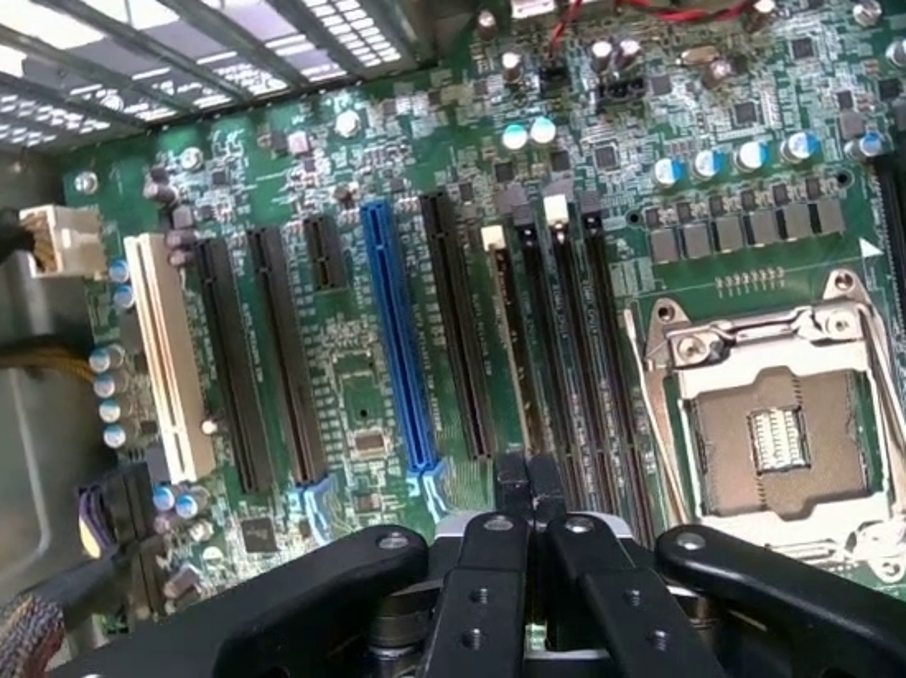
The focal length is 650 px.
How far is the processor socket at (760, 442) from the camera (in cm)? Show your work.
Actual size ≈ 7.7 cm
Edges: (662, 457), (902, 421)
Size in pixels = √((902 - 662)² + (457 - 421)²) = 243 px
Distance = focal length · actual size / size in pixels = 650 · 7.7 / 243 = 20.6 cm
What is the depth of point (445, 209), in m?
0.210
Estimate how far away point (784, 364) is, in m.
0.202
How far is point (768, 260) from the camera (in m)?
0.207
